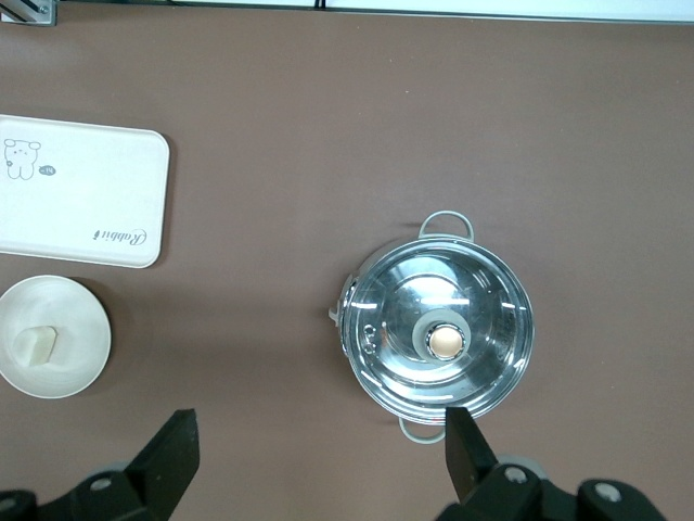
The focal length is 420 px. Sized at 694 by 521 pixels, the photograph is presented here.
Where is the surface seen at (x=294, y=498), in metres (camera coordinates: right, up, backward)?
(-0.090, -0.387, -0.681)

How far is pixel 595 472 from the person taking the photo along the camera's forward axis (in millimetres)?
664

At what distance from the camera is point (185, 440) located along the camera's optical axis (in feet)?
0.454

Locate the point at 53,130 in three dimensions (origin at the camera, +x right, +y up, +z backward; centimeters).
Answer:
(-47.8, 21.2, -67.2)

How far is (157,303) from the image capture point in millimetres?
680

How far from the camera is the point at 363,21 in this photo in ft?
2.150

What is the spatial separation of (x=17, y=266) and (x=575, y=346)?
2.994 ft

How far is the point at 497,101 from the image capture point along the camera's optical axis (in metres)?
0.652

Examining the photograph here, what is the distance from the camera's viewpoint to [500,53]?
65.0cm

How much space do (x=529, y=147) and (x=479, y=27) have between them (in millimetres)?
202

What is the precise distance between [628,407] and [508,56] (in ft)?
1.916

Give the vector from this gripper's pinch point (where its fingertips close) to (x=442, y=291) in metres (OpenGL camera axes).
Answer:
(0.150, 0.016, -0.462)

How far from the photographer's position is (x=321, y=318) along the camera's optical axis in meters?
0.672

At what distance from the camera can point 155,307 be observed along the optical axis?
680 mm

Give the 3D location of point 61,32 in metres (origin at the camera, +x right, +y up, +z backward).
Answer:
(-0.466, 0.372, -0.672)

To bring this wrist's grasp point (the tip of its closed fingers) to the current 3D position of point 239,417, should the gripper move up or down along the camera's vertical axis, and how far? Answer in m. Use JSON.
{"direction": "down", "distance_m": 0.193}

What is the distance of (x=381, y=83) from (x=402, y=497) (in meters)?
0.664

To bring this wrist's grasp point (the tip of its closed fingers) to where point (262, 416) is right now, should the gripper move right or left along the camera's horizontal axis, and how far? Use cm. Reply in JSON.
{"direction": "left", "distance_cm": 13.0}

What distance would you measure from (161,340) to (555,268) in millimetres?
643

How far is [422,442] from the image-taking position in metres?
0.638

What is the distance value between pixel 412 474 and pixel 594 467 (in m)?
0.290

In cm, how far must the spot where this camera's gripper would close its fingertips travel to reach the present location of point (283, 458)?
58.6
